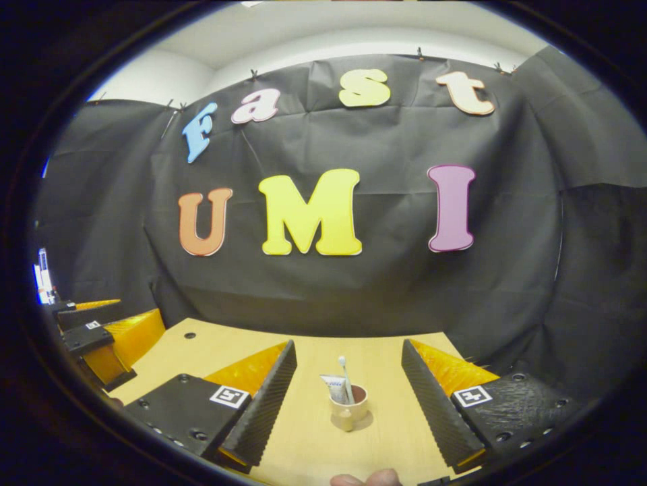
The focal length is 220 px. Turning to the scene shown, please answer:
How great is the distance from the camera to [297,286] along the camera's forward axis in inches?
26.99

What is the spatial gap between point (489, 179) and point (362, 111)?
50.2 cm

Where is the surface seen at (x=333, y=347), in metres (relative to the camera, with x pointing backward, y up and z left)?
(-0.642, -0.399, -0.023)

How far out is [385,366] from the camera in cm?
51.7

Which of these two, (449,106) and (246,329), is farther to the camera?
(246,329)

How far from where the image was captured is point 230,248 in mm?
714

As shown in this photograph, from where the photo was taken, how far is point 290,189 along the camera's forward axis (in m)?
0.656

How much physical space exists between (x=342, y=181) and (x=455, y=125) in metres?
0.467

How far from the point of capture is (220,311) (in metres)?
0.754

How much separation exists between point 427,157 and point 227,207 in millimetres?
698

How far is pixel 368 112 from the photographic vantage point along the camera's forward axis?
59.2cm

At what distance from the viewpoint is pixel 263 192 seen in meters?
0.674

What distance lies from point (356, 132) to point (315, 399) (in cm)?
88.1

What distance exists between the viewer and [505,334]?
53.0 cm

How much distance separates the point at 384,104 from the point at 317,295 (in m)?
0.785

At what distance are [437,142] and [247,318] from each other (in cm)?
98.2

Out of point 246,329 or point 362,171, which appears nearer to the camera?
point 362,171

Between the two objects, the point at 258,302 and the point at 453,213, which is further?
the point at 258,302

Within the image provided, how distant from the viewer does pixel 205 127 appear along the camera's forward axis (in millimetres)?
706

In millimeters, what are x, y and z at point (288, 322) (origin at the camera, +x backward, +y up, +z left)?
(-718, -320, 132)

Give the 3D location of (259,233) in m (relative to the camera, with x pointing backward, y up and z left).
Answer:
(-0.692, 0.037, 0.215)
